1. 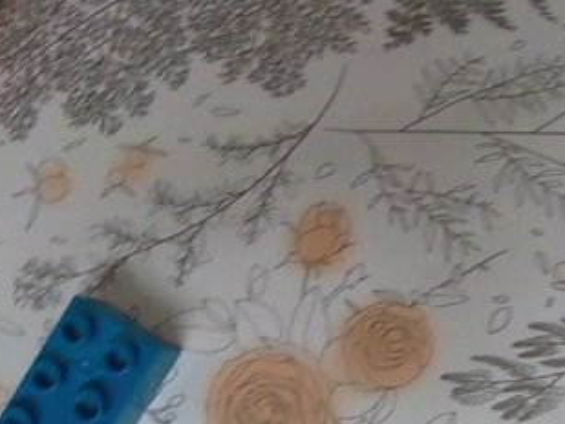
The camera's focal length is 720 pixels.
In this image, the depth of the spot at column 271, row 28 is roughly 241mm.
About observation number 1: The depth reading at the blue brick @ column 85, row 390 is 204mm.
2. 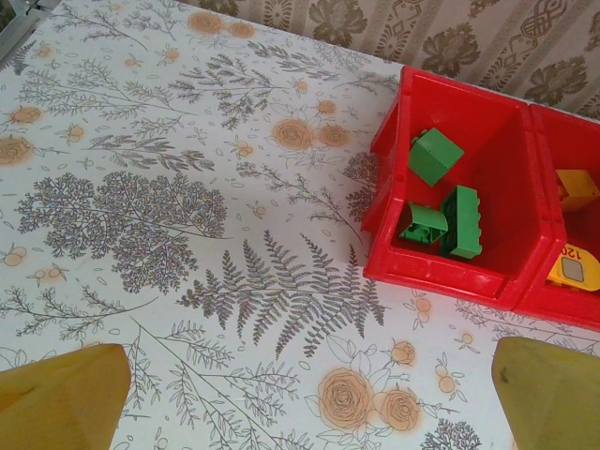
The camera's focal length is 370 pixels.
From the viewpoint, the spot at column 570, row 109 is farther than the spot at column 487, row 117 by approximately 150mm.
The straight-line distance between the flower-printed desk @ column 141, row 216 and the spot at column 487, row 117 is 313mm.
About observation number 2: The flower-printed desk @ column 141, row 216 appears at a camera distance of 292mm.
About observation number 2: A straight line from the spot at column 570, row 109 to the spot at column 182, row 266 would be 524mm long.
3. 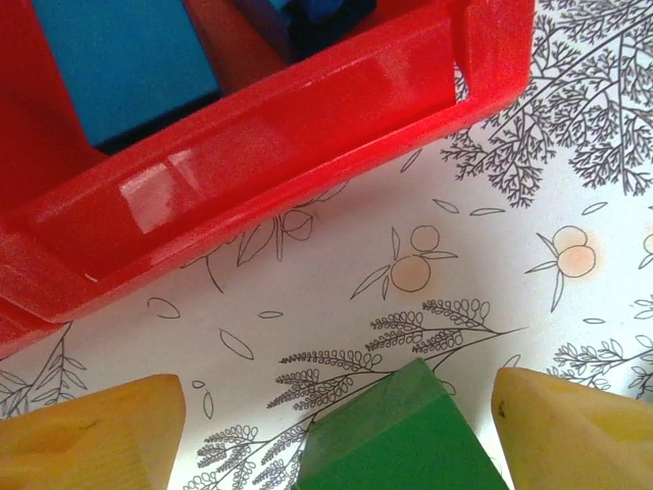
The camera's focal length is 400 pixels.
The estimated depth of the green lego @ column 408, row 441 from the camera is 82mm.
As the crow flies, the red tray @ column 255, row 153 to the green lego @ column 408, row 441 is 67mm.
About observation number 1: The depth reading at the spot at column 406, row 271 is 214mm.
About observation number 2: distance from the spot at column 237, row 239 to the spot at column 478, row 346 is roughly 213mm
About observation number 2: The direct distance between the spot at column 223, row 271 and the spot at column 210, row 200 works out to 65mm.
